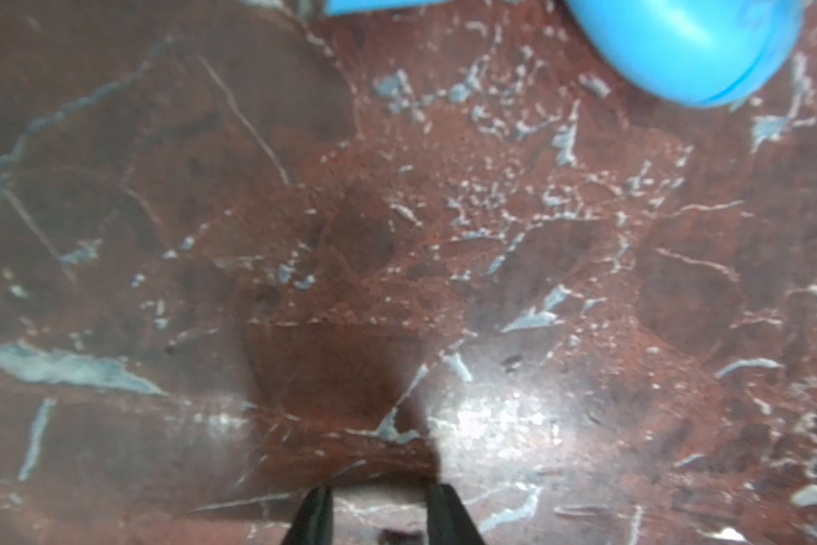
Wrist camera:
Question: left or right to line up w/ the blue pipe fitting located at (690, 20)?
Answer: right

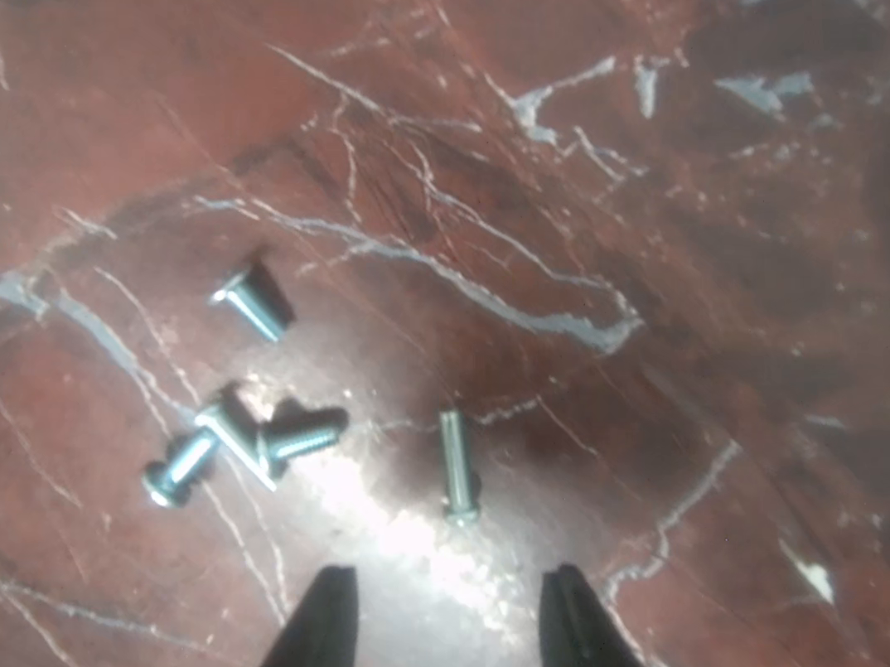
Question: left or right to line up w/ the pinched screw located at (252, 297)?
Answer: left

